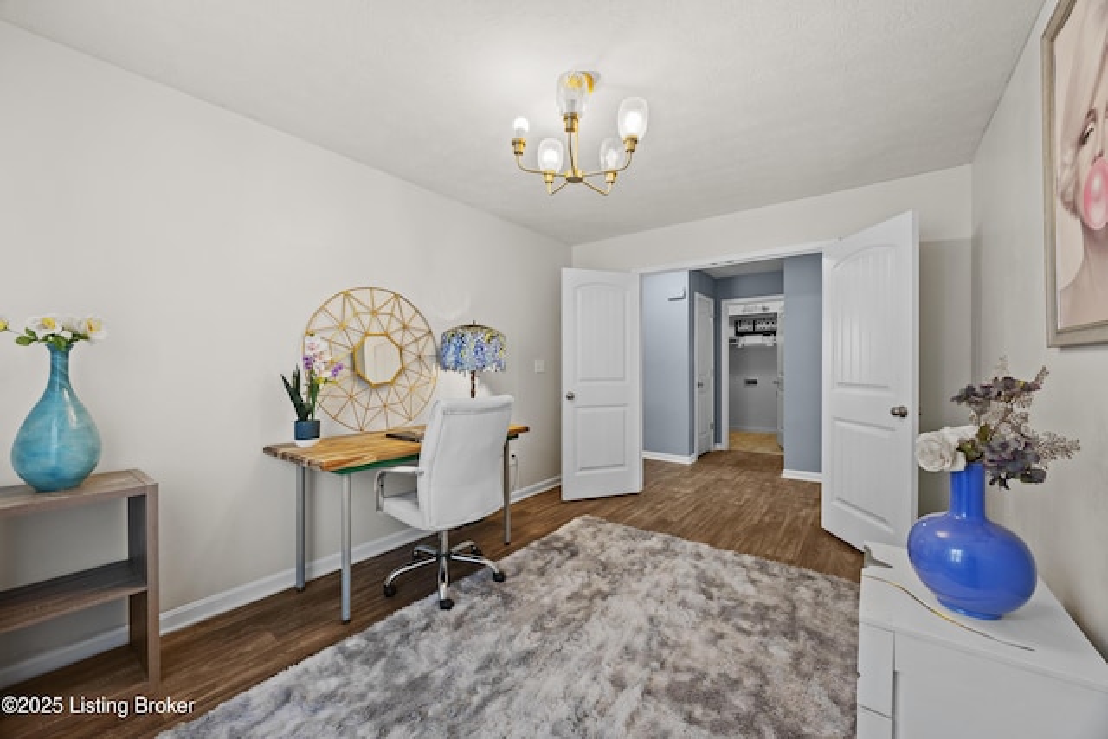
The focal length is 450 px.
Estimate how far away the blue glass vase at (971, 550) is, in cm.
98.6
